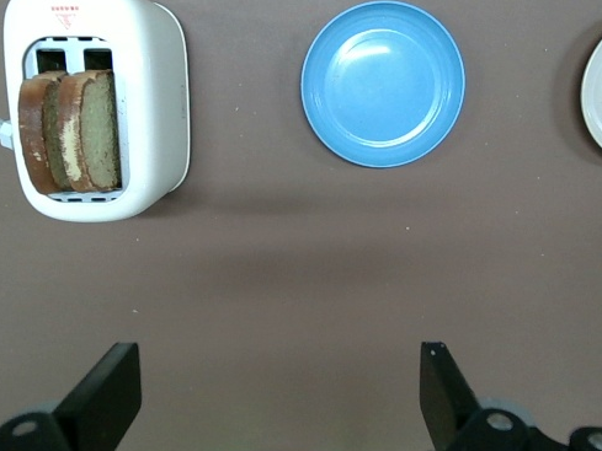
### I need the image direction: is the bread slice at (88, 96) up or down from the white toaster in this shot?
Down.

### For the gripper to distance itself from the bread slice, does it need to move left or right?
Right.

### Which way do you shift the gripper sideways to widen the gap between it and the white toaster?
Right.

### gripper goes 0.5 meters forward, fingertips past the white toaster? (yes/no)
Yes.

